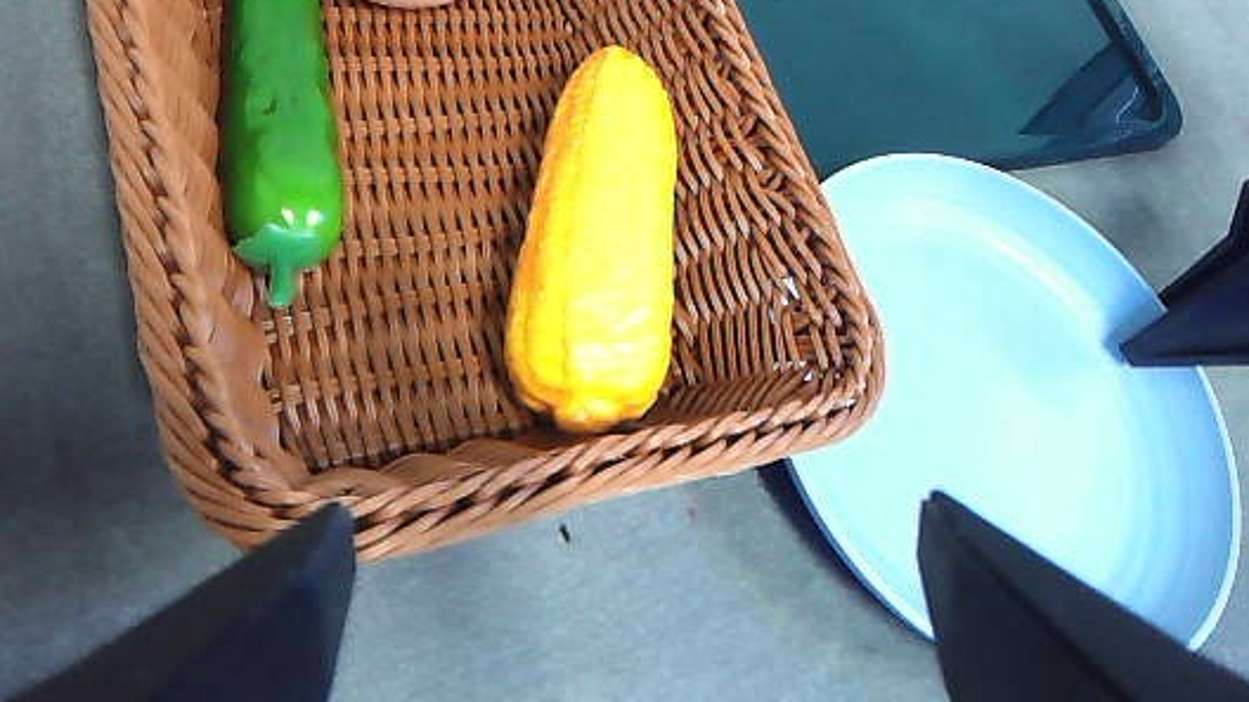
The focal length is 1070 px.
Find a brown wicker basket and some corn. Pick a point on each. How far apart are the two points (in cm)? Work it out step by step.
Brown wicker basket: pixel (436, 502), depth ~ 24.4 cm
Corn: pixel (594, 239), depth ~ 31.0 cm
Gap across the image ~ 7.0 cm
Depth gap = 31.0 - 24.4 = 6.6 cm
Straight-line distance = sqrt(gap across the image**2 + depth gap**2) = sqrt(7.0**2 + 6.6**2) = 9.6 cm
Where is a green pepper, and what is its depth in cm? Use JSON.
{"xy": [280, 55], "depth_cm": 31.9}
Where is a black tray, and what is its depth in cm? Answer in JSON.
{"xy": [928, 20], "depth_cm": 51.4}
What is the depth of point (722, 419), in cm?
28.6
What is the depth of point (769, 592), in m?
0.341
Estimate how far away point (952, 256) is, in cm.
43.9
